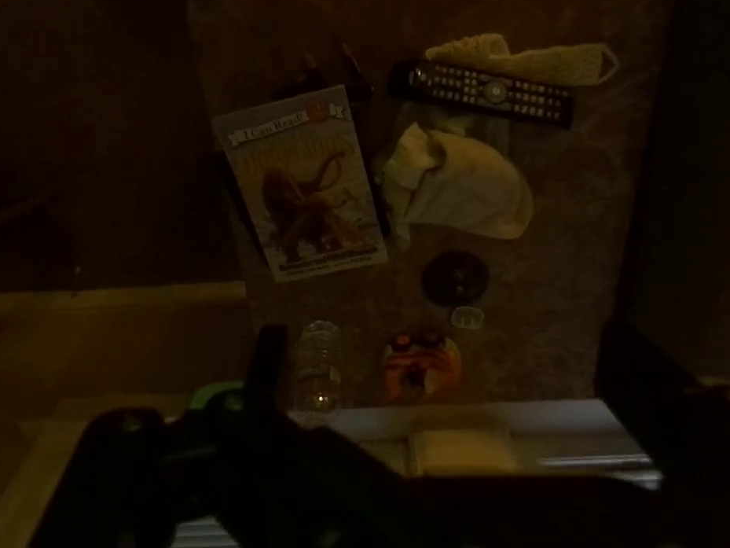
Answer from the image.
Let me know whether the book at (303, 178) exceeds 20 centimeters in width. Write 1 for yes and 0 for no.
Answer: 0
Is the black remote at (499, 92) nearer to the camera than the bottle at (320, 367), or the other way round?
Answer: black remote
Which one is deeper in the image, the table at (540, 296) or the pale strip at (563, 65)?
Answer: table
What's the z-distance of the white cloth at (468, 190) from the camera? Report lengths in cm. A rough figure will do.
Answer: 69
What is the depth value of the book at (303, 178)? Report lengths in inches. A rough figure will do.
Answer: 27
